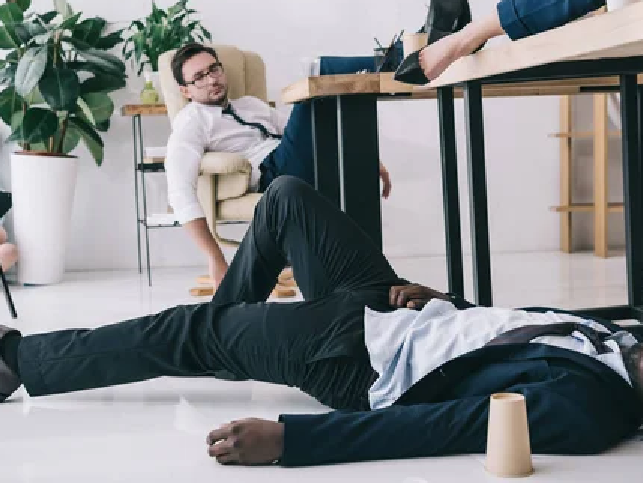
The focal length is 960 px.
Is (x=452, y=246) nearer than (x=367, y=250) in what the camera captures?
No

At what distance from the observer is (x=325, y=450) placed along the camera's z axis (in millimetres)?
1557

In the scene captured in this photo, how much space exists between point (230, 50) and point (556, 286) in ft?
5.48

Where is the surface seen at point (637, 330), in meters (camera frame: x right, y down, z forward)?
(0.81, 0.23, 2.46)

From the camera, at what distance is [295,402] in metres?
2.07

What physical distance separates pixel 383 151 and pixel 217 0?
3.65 ft

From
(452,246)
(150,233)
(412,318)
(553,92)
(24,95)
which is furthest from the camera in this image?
(150,233)

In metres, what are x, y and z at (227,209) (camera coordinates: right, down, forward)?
(-0.35, -0.12, 3.57)

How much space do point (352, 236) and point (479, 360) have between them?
0.46 m

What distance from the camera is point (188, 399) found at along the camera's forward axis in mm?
2139

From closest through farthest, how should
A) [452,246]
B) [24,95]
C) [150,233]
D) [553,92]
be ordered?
1. [452,246]
2. [553,92]
3. [24,95]
4. [150,233]

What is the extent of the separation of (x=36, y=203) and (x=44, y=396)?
7.25ft

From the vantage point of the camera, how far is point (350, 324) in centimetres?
177

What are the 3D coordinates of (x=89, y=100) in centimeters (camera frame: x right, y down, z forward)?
(-105, -64, 431)

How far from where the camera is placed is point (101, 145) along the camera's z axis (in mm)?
4436

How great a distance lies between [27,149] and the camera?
4.34 m

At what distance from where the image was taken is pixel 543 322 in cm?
167

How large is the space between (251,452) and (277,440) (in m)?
0.05

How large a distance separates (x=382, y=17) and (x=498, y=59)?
2859mm

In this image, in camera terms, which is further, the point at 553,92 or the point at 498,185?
the point at 498,185

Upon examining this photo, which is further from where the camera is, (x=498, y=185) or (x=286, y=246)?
(x=498, y=185)

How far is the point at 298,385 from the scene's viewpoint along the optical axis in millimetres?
1813

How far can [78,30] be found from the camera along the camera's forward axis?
429 cm
